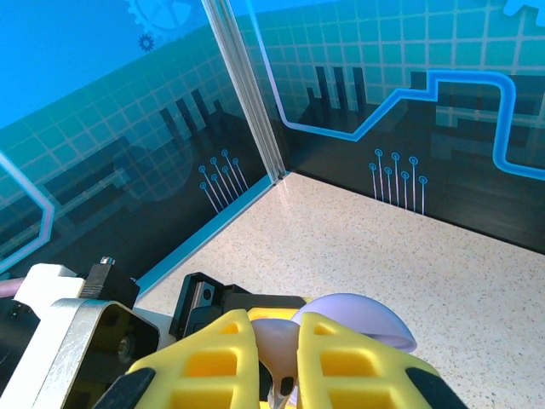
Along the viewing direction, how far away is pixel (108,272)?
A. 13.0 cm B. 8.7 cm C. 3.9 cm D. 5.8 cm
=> A
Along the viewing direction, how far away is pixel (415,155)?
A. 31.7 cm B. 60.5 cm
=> B
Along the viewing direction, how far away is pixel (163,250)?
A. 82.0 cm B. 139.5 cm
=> A
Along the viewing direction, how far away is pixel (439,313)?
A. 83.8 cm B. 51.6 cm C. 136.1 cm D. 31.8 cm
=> B
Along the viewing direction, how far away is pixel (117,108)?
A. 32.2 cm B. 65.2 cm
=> B
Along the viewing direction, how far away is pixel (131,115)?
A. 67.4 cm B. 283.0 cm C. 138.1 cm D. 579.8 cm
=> A
